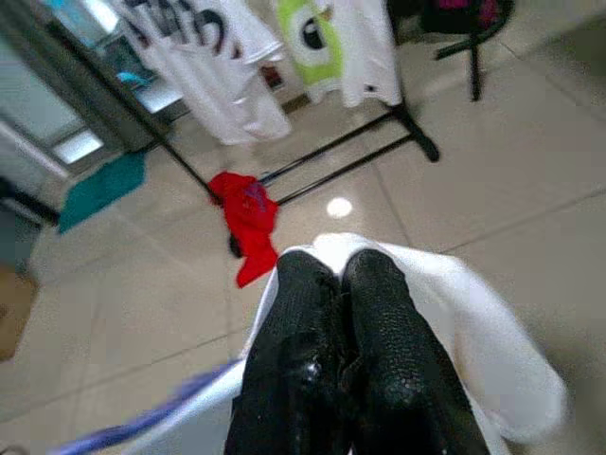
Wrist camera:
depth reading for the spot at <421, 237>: 93.3 cm
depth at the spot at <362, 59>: 91.3 cm
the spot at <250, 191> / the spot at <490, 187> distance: 67.5 cm
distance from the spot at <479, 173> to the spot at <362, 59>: 40.9 cm
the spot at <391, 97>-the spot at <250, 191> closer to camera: the spot at <391, 97>
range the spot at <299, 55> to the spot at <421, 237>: 55.7 cm
